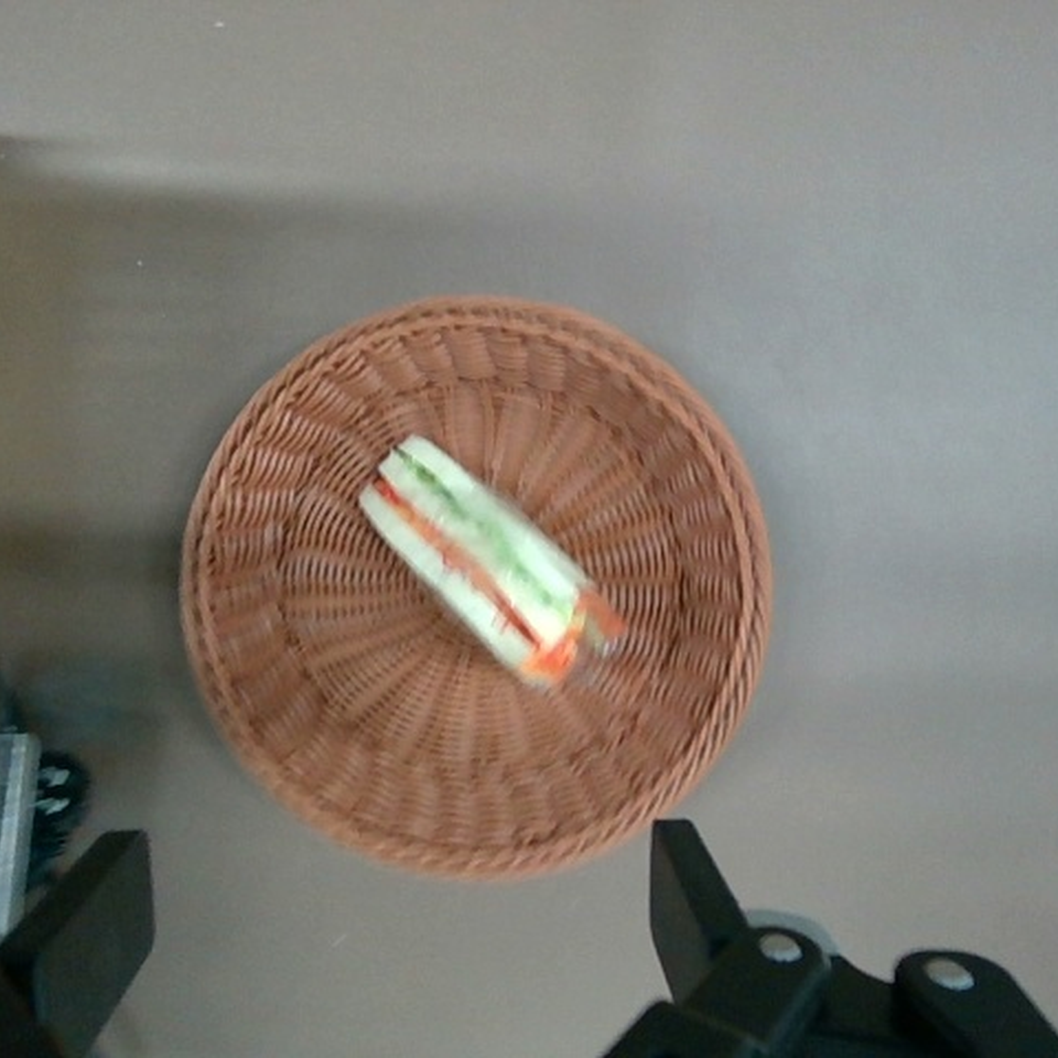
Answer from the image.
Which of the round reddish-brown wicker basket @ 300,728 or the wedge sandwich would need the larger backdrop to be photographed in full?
the round reddish-brown wicker basket
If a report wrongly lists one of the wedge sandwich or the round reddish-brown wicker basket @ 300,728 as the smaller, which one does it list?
the round reddish-brown wicker basket
